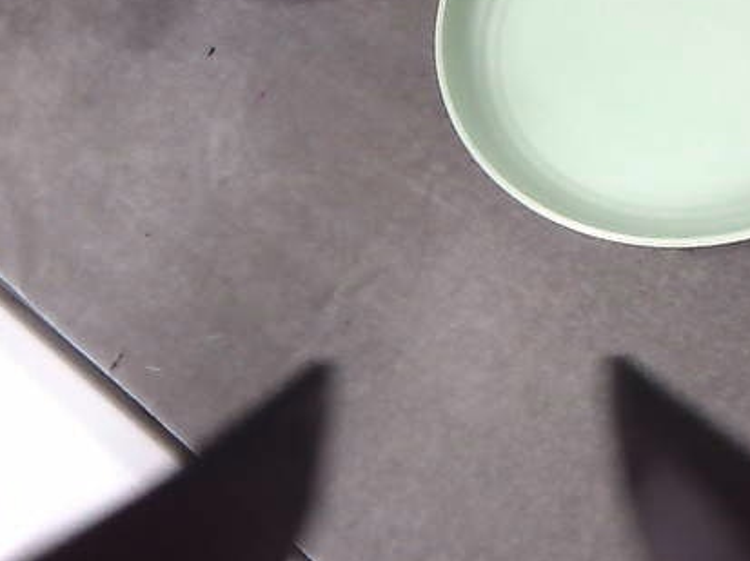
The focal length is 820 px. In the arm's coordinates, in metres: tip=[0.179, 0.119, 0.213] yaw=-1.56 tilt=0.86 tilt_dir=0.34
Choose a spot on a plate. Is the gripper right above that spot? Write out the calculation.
Plate: pixel (703, 15)
Where the gripper would land: (653, 487)
Gap right in the image ~ 0.038 m
Gap up in the image ~ 0.184 m
Image right, in the arm's axes = (cos(yaw), sin(yaw)) = (cos(-1.56), sin(-1.56)) = (0.011, -1.000)
Image up, in the arm's axes = (-sin(yaw), cos(yaw)) = (1.000, 0.011)
Move = gap right * image right + gap up * image up = 0.038 * (0.011, -1.000) + 0.184 * (1.000, 0.011) = (0.184, -0.036) m
New position = tip + move = (0.179, 0.119) + (0.184, -0.036) = (0.363, 0.083) m
Length of the move = sqrt(0.184**2 + (-0.036)**2) = 0.187 m
Lined up (within 0.02 m)? 0.187 >= 0.02, so no
